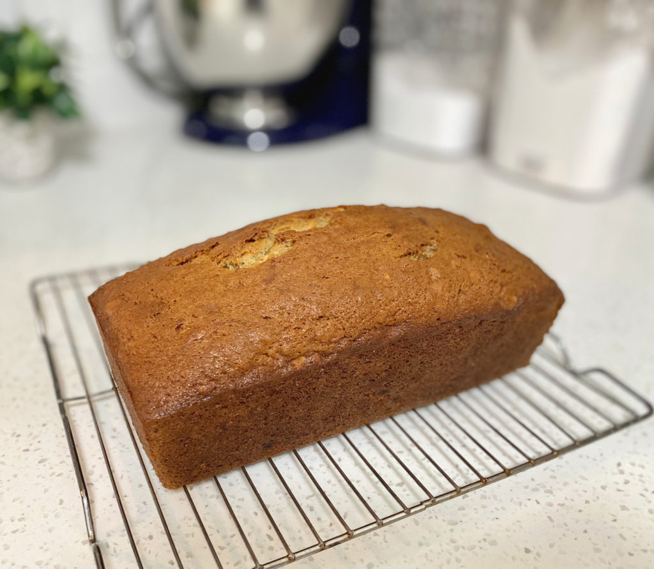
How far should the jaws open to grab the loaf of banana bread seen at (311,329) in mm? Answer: Approx. 103 mm.
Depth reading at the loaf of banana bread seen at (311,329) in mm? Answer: Approx. 407 mm.
